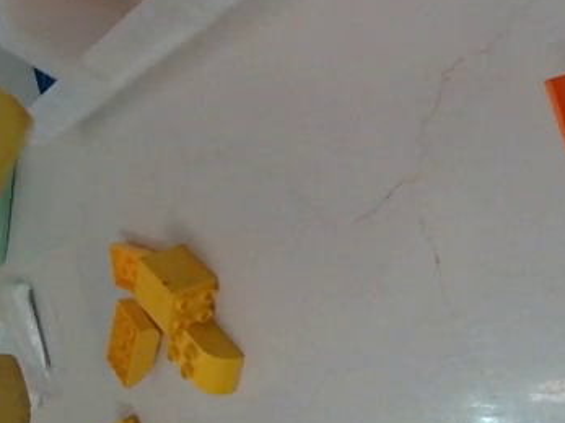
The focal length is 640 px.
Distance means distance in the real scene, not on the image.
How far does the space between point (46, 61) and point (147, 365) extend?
0.225m

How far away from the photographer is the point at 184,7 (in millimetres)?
292

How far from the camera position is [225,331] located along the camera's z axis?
402 millimetres

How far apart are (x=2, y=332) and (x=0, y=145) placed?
2.065ft

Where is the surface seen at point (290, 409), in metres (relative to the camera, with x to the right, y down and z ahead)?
(0.005, 0.110, 0.367)

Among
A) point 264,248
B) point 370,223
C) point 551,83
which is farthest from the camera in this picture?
point 264,248

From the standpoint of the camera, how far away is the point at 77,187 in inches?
20.72

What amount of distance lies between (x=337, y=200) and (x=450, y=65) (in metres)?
0.089

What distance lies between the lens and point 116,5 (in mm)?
386

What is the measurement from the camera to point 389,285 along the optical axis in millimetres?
287

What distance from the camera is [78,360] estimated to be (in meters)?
0.606

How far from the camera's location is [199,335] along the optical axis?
0.397 meters

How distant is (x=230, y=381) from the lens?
0.399 m

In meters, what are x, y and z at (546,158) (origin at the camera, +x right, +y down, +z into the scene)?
(0.092, -0.018, 0.215)

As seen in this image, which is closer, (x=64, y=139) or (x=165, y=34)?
(x=165, y=34)

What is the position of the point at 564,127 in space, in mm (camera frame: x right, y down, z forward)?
(86, -26, 188)

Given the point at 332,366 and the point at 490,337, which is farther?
the point at 332,366

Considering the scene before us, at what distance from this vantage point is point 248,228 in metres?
0.360

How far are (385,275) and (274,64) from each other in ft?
0.379

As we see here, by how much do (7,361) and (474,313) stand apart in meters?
0.197

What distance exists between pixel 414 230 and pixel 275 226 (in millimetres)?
93

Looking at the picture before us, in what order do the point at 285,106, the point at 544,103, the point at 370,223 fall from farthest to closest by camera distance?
the point at 285,106
the point at 370,223
the point at 544,103

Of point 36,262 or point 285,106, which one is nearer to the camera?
point 285,106
